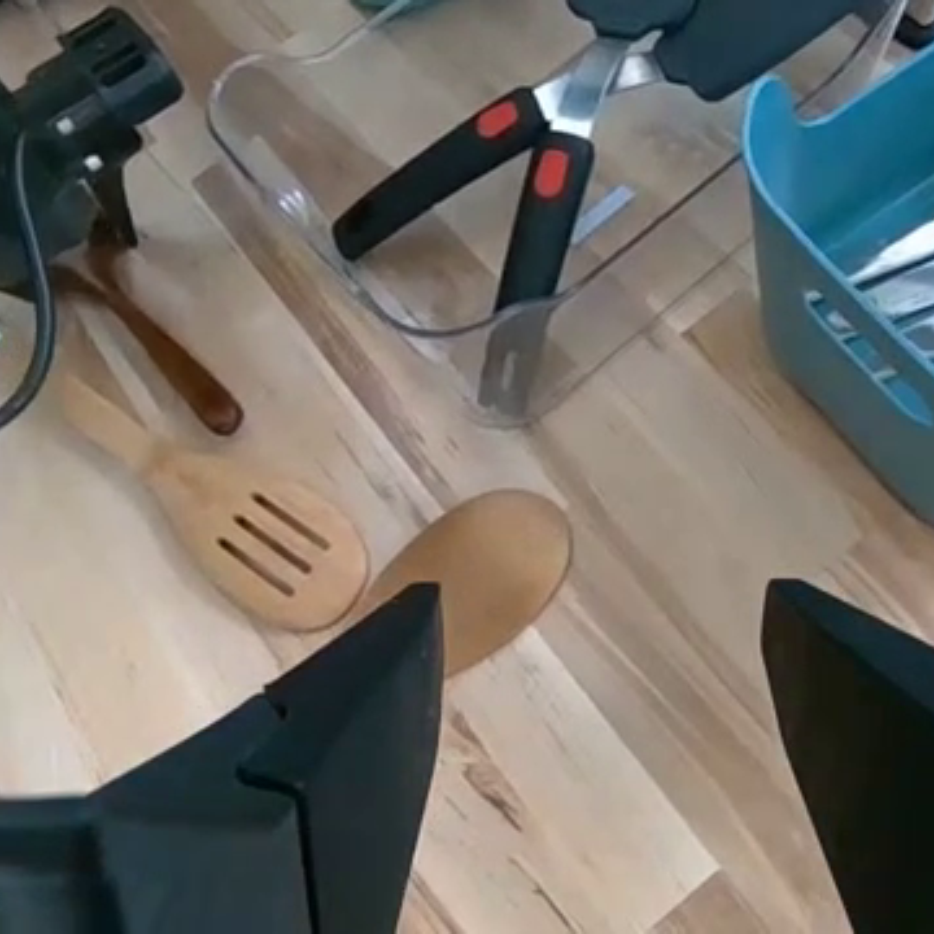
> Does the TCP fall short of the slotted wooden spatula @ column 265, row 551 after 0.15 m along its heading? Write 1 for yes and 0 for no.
1
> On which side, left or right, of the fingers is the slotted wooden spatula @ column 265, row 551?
left
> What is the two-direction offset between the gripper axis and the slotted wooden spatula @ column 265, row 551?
left 0.129 m, down 0.107 m
